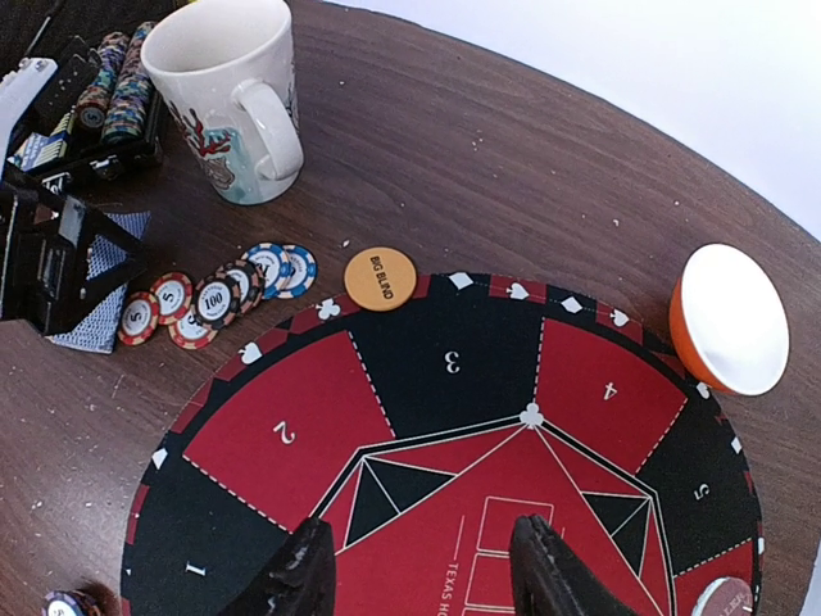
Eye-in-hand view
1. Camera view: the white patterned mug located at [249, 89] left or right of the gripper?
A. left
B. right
A.
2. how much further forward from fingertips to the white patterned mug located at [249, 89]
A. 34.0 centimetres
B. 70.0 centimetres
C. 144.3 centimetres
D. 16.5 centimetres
D.
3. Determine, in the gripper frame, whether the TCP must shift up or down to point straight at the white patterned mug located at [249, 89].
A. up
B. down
A.
